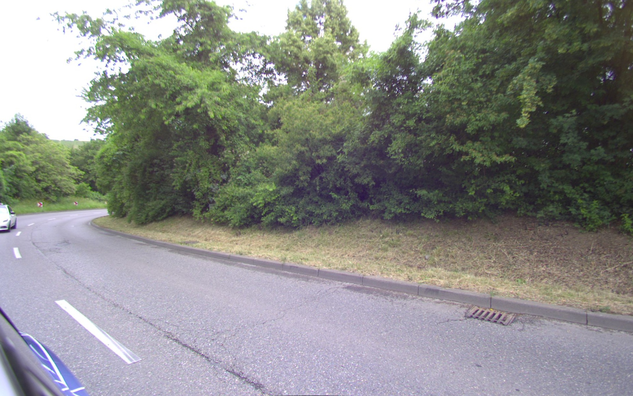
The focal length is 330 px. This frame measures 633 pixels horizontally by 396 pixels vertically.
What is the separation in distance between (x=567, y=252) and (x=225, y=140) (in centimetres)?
1115

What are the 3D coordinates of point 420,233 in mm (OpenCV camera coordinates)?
(2472, 809, 7499)

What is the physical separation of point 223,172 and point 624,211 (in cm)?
1199

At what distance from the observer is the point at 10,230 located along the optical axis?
60.5 ft

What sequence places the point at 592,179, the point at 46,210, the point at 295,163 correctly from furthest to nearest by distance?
the point at 46,210, the point at 295,163, the point at 592,179

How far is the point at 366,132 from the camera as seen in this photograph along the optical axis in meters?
8.15

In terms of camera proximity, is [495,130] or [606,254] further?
[495,130]

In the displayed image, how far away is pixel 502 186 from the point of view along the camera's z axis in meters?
7.08

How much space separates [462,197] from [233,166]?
9.08 meters

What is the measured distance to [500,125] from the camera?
6.08m

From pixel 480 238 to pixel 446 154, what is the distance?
1781 millimetres

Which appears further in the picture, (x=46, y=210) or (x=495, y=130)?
(x=46, y=210)

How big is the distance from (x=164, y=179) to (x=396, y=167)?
49.0 feet

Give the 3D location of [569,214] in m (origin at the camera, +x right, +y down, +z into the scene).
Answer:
(4.88, 0.32, 6.21)

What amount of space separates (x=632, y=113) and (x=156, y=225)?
18449 mm

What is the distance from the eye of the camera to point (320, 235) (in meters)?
9.12

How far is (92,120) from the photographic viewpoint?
16726 millimetres

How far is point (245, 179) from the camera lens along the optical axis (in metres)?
12.7

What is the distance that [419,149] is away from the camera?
7021 mm

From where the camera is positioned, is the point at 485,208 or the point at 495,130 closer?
the point at 495,130

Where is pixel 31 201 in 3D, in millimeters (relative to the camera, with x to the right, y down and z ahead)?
(-37961, 652, 44638)

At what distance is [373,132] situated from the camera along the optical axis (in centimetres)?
846

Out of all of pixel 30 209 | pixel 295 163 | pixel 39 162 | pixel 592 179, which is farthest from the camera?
pixel 39 162
